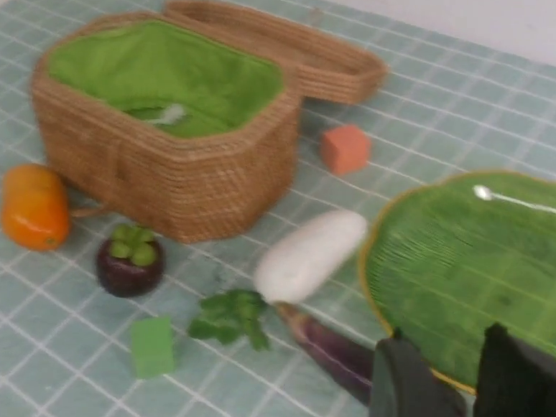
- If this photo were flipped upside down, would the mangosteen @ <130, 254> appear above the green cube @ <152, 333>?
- no
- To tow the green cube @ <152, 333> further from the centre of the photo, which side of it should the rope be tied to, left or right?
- left
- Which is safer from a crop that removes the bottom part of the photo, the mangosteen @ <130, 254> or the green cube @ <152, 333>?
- the mangosteen
